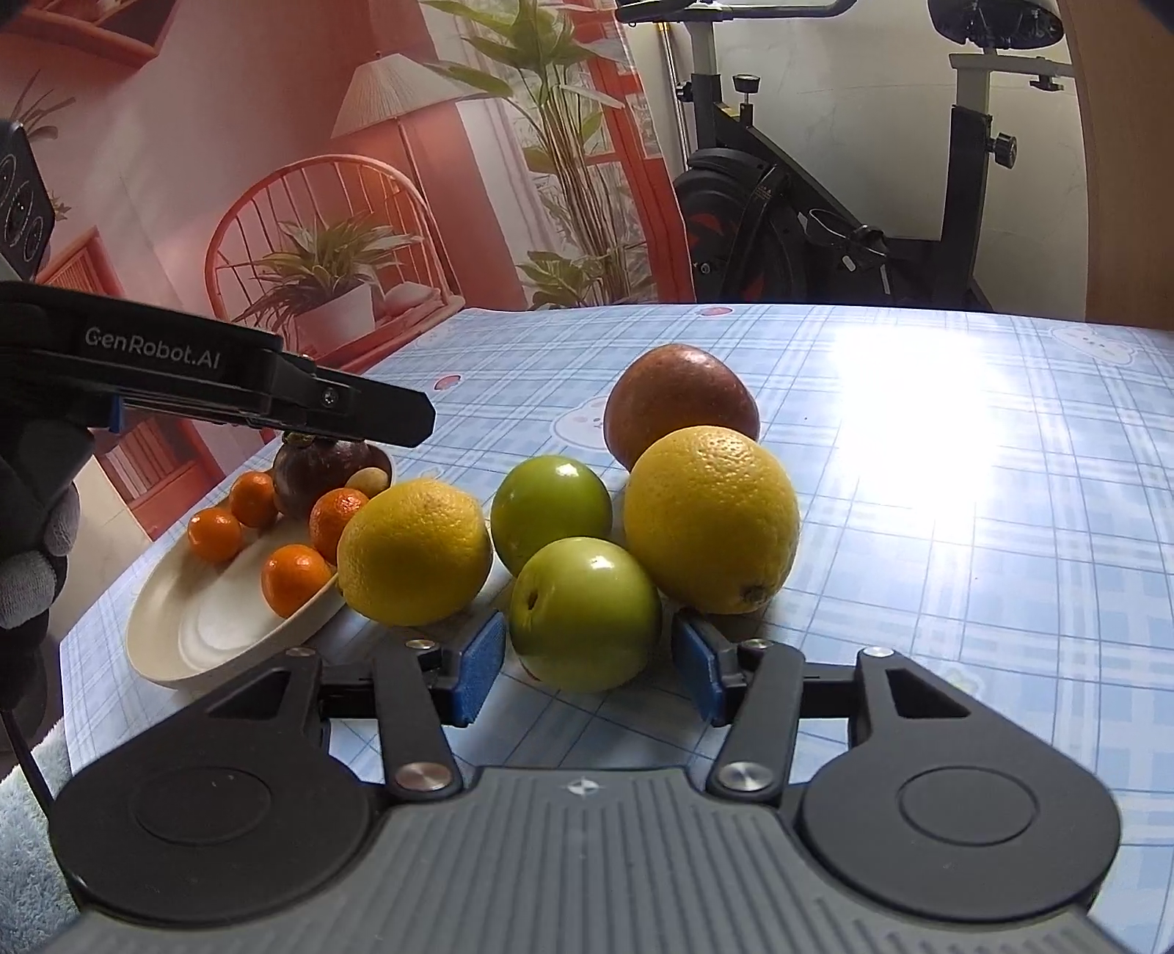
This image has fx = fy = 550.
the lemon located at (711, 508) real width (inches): 2.2
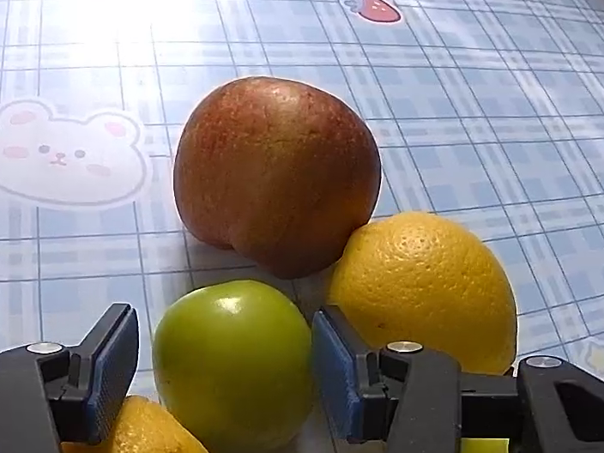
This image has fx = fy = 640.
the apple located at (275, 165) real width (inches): 2.4
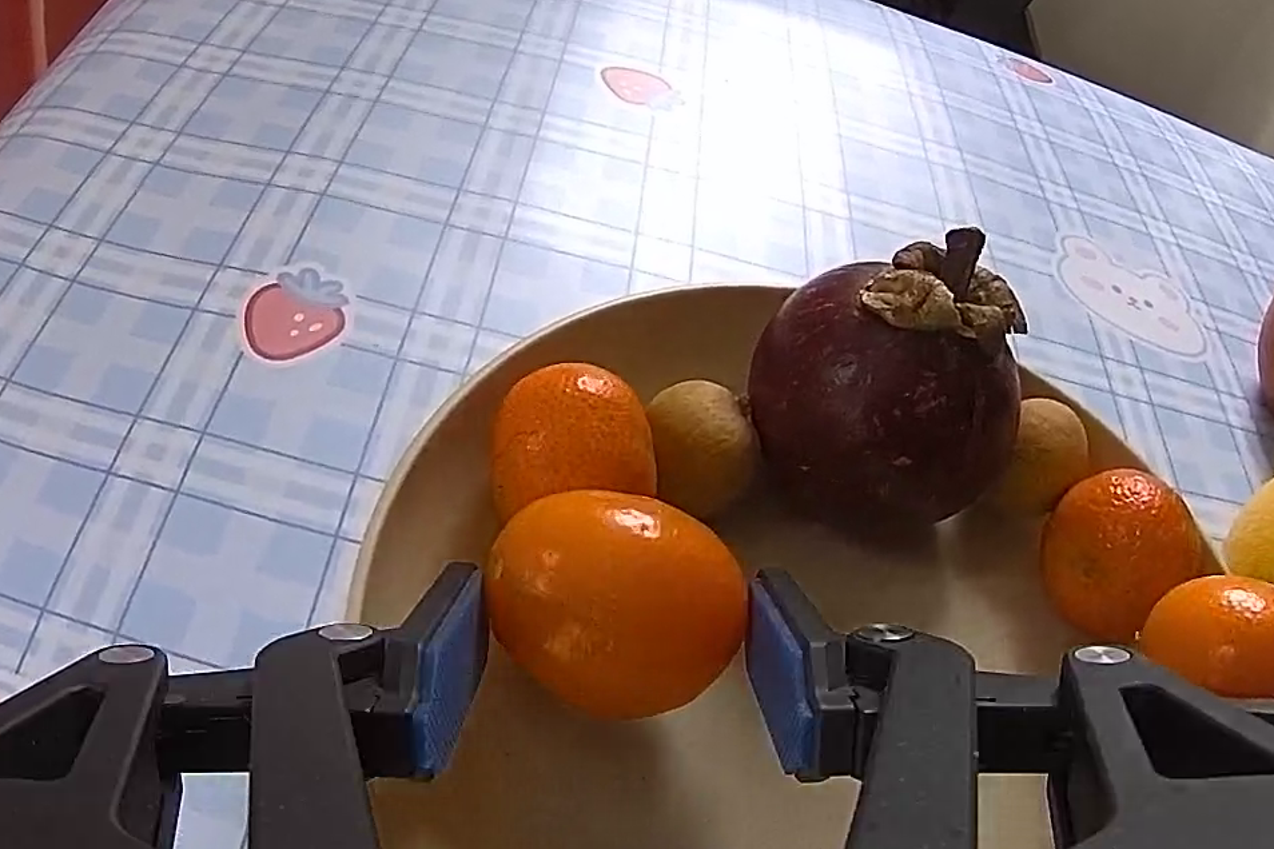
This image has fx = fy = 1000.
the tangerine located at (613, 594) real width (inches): 1.5
